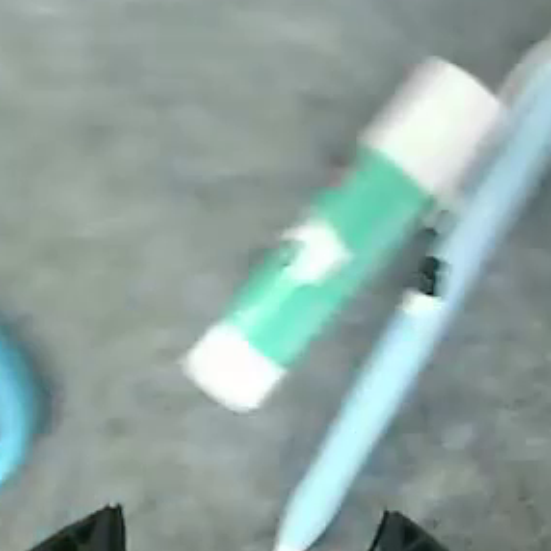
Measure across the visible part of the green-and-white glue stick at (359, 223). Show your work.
Physical size ~ 9.3 cm
Opposite edges: (219, 399), (475, 79)
Apparent size = sqrt((475 - 219)**2 + (399 - 79)**2) = 410 px
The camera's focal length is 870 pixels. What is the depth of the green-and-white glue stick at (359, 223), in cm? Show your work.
Depth = focal length * physical size / apparent size = 870 * 9.3 / 410 = 19.7 cm
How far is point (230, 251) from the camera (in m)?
0.21
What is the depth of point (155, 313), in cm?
21.4
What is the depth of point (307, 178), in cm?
20.6
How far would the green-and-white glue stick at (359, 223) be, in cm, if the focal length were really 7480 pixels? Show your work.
Depth = focal length * physical size / apparent size = 7480 * 9.3 / 410 = 169.7 cm
